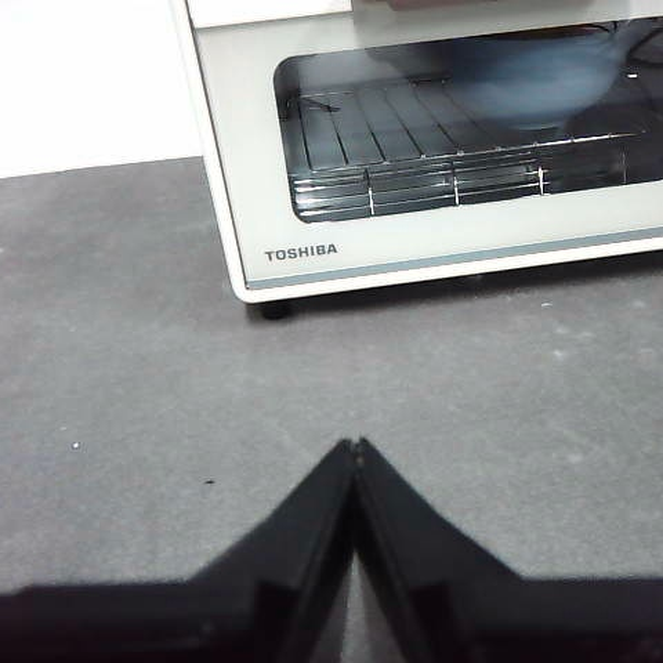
Tool tip up/down in camera frame to the deep blue bowl at (528, 78): up
fingertip-to-deep blue bowl at (528, 78) lateral offset (cm; positive means right): +8.9
the deep blue bowl at (528, 78) along-axis offset from the jaw tips (cm): 24.6
